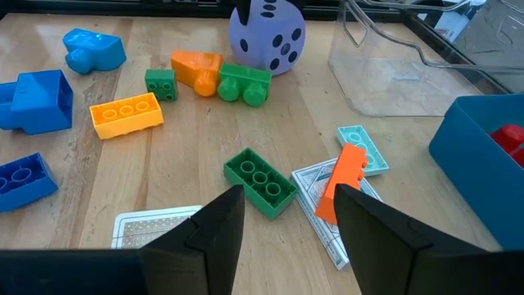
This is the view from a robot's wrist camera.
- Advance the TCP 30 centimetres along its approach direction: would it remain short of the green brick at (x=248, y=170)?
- No.
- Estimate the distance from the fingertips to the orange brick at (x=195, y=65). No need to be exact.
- Roughly 26 centimetres.
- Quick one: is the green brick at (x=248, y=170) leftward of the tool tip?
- Yes.
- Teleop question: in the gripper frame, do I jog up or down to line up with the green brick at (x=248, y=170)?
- Down.
